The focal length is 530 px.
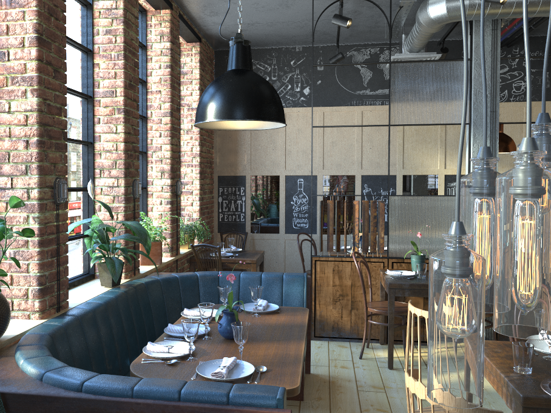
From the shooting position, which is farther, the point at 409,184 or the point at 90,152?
the point at 409,184

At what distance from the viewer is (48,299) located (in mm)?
2785

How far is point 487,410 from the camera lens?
220 cm

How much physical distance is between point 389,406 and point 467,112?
9.18 ft

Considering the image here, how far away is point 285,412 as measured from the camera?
1.76 meters

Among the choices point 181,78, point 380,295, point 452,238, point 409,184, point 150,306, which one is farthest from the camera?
point 409,184

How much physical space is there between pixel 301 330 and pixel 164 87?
9.60ft

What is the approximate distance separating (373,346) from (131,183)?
276cm

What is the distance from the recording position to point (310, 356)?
171 inches

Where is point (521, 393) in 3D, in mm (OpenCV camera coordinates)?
(942, 718, 2146)

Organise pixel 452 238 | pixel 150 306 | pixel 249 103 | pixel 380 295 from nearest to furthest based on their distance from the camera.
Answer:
pixel 452 238
pixel 249 103
pixel 150 306
pixel 380 295

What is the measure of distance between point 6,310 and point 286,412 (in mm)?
1363

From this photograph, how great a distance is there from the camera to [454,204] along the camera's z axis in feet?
16.9

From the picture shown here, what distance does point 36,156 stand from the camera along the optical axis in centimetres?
268

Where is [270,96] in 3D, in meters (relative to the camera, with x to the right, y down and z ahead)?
(-0.03, -0.59, 2.87)

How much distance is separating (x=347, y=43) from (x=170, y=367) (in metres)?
5.38

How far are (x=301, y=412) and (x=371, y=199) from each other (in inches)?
148

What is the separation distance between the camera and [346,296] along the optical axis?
526 cm

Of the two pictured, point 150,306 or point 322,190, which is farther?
point 322,190

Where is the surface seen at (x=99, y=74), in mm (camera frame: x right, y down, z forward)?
(-1313, -980, 3879)

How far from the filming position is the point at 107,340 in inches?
120

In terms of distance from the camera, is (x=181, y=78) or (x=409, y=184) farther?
(x=409, y=184)

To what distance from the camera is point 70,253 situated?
3643 mm
